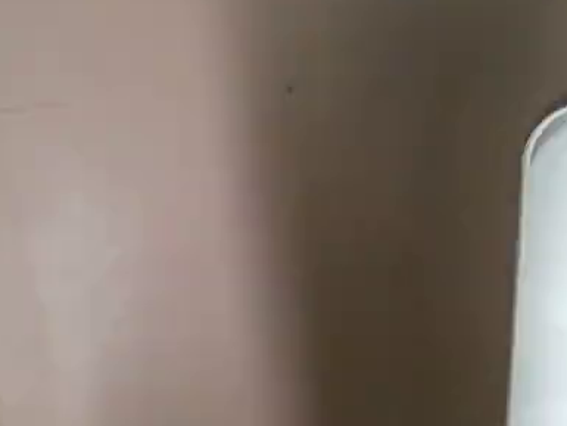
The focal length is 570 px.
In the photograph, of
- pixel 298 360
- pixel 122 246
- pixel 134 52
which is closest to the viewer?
pixel 134 52

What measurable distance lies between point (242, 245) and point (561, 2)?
0.241 metres

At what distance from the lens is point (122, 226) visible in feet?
1.207

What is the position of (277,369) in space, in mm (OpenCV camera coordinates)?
(-4, 110, 395)

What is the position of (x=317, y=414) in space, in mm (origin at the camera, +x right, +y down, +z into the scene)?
(25, 146, 404)

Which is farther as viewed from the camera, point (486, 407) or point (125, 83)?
point (486, 407)

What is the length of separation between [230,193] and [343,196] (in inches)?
2.87

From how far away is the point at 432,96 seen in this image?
36.6cm

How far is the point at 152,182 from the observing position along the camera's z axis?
0.364 m

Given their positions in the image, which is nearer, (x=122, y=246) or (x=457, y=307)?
(x=122, y=246)

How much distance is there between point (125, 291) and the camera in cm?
37.7

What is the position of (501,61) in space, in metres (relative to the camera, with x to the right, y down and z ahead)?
(0.132, -0.091, 0.365)

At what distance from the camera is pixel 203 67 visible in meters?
0.353

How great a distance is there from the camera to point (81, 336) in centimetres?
38.1

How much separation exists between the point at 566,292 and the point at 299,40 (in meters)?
0.245

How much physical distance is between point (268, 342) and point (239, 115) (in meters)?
0.154

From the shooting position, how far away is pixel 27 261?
36.8 centimetres

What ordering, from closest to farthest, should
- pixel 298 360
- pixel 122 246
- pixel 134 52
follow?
1. pixel 134 52
2. pixel 122 246
3. pixel 298 360

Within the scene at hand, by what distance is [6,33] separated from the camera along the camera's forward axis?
340mm

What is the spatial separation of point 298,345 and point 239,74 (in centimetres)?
18.3

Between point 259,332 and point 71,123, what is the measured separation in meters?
0.183

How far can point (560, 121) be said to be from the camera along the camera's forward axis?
37.3cm
